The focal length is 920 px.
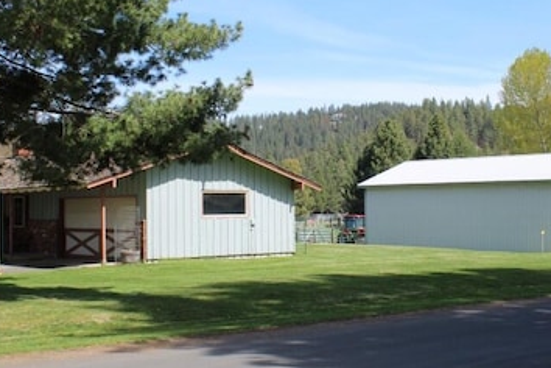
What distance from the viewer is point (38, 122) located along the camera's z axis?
58.1ft

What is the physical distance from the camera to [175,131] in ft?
56.3

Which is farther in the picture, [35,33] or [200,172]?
[200,172]

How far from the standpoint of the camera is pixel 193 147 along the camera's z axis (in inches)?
687

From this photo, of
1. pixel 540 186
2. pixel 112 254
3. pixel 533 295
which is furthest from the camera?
pixel 540 186

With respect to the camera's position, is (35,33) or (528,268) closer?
(35,33)

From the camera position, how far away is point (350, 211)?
243ft

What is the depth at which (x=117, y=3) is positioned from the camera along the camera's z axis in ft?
49.3

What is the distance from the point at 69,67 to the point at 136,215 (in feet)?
53.2

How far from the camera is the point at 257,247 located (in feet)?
113

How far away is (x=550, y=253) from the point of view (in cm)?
3697

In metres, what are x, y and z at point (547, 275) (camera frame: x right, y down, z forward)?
(7.93, 2.66, 26.64)

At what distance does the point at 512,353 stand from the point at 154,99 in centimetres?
842

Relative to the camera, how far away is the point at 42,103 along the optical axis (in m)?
17.8

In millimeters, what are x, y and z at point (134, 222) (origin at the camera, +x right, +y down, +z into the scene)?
(-4955, 1343, 32576)

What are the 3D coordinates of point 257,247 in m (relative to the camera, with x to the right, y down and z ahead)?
(-0.67, 2.37, 34.57)

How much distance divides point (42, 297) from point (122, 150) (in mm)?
4648

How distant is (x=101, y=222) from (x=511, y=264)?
13726 millimetres

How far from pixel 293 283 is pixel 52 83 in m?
9.08

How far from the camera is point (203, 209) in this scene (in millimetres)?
33348

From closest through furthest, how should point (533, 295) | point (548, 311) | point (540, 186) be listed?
point (548, 311) → point (533, 295) → point (540, 186)

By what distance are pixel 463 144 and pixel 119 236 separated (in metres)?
49.4

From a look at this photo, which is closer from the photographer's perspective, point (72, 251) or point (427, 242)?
point (72, 251)
